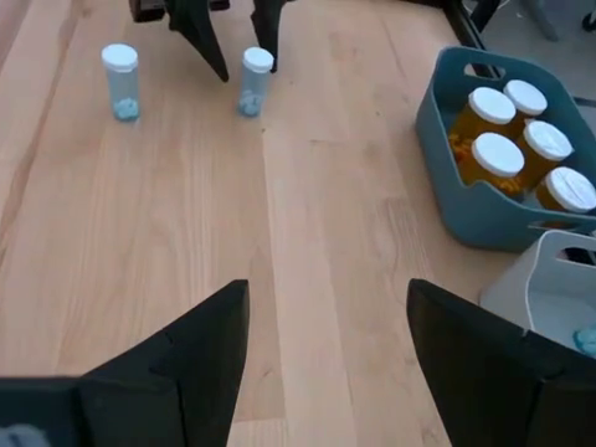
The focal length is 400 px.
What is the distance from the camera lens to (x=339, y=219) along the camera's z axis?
0.35 metres

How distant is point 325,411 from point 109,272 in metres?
0.18

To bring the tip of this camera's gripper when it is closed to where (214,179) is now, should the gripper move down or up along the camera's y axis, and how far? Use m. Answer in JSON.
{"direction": "up", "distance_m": 0.057}

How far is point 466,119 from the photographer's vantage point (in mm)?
400

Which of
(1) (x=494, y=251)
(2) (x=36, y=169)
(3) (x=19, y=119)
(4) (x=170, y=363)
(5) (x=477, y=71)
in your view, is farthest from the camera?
(5) (x=477, y=71)

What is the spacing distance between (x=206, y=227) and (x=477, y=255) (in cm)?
24.4

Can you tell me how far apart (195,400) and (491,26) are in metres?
3.06

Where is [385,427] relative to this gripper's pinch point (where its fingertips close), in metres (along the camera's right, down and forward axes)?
(0.051, 0.118, 0.161)

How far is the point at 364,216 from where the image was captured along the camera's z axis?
1.195ft

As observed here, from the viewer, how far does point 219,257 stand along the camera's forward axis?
0.31 metres

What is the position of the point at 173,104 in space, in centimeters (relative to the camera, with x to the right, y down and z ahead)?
(-11.9, -11.3, 38.0)

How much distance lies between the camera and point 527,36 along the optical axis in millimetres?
2603

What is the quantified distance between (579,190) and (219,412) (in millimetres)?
377

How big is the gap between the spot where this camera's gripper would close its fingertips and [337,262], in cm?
22.3

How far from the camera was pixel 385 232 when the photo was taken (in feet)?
1.18

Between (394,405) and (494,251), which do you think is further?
(494,251)

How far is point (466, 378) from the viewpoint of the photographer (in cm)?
7.8

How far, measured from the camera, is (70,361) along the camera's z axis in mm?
243

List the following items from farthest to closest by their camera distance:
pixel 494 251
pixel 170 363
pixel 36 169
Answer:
pixel 494 251
pixel 36 169
pixel 170 363

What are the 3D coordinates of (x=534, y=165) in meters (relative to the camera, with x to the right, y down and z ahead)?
(0.220, -0.054, 0.378)

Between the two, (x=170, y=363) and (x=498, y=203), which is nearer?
(x=170, y=363)

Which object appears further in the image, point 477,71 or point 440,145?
point 477,71

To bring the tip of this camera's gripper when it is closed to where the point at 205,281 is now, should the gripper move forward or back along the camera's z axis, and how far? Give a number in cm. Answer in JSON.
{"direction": "forward", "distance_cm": 18.5}

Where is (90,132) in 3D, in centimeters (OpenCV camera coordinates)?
(-17.8, -7.8, 33.9)

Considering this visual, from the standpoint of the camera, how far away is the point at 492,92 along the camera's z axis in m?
0.40

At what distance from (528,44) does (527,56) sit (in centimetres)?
16.3

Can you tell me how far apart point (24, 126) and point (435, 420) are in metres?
0.39
